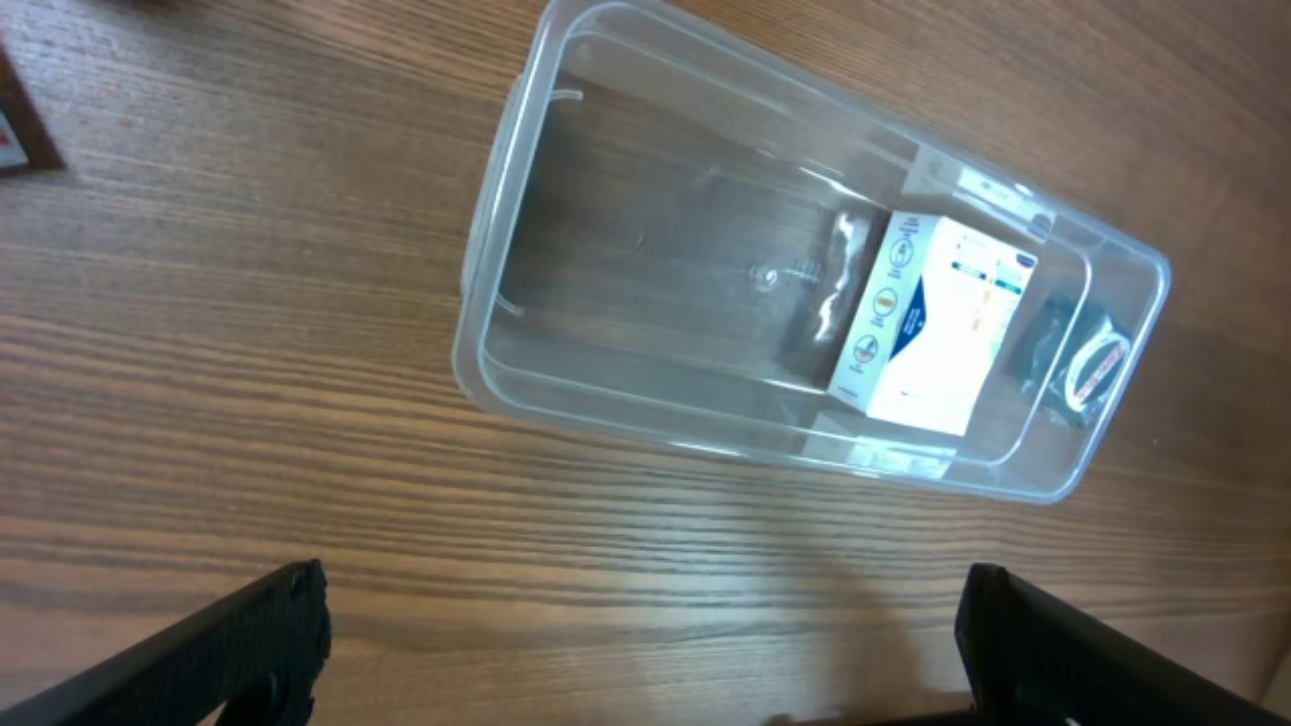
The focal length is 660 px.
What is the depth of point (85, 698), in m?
0.058
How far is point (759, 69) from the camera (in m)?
0.304
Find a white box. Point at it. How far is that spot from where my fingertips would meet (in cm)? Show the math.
Where the fingertips would meet: pixel (640, 595), depth ~ 9.5 cm
White box: pixel (953, 273), depth ~ 32.7 cm
Forward = object depth - fingertip depth = 32.7 - 9.5 = 23.2 cm
Right of the fingertips ~ 15.5 cm
Down from the fingertips ~ -7.9 cm
Straight-line distance = sqrt(forward**2 + right**2 + down**2) = sqrt(23.2**2 + 15.5**2 + (-7.9)**2) = 29.0 cm
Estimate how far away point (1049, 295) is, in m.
0.418
